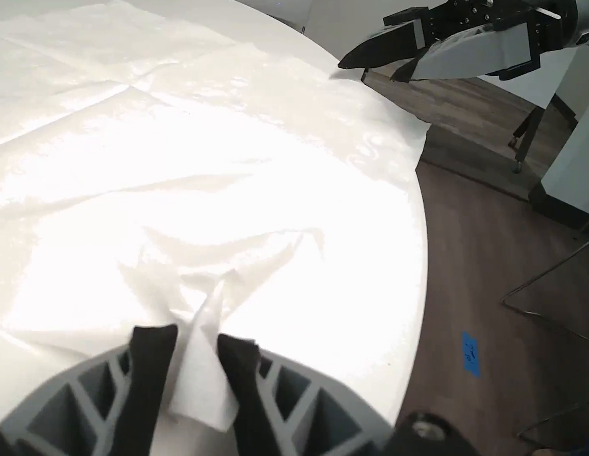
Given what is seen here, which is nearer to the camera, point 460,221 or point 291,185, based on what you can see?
point 291,185

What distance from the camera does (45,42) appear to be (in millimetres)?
260

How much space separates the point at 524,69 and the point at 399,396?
0.238 meters

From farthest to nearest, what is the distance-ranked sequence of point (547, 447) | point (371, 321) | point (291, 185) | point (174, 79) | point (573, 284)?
point (573, 284), point (547, 447), point (174, 79), point (291, 185), point (371, 321)

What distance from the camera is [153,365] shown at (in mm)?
97

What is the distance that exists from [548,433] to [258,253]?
1.305 metres

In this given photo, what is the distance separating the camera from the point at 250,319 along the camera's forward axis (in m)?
0.134

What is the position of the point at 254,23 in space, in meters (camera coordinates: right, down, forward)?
(-0.037, -0.224, 0.441)

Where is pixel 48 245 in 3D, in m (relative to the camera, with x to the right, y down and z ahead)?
(-0.083, 0.006, 0.126)

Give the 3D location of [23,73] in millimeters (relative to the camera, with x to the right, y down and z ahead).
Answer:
(-160, -97, 214)

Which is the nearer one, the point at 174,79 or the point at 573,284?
the point at 174,79

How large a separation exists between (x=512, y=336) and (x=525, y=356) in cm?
7.4

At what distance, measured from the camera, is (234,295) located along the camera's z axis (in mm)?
140

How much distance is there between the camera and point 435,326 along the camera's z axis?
1275 mm

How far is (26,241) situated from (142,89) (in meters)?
0.148

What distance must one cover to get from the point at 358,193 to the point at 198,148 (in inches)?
3.36

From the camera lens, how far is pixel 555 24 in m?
0.263

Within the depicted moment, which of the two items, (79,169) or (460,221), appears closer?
(79,169)

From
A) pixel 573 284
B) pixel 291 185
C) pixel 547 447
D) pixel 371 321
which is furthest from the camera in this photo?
pixel 573 284

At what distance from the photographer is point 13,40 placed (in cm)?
25.0

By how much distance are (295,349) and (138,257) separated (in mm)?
63

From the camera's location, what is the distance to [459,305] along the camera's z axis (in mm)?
1395

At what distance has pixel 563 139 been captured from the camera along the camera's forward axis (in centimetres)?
337.5
